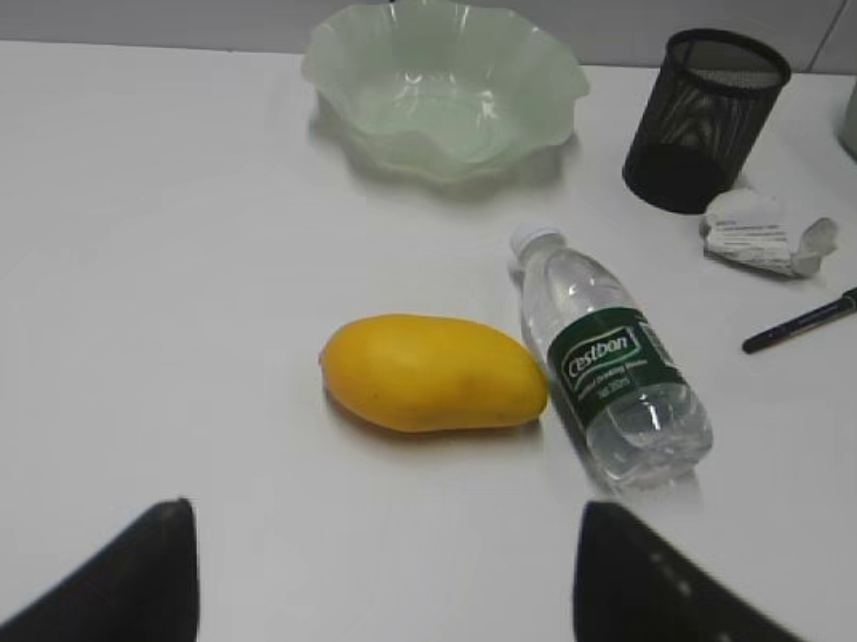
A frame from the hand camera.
If a robot mixed up left and right and fetched what it thought was the right one of the mango and the bottle at (641, 416) in this image, which would it bring, the bottle at (641, 416) or the mango?
Answer:
the mango
Which piece, right or left, would the bottle at (641, 416) land in if the picture were sliced top to bottom at a point between the mango and the bottle at (641, 416)?
Answer:
right
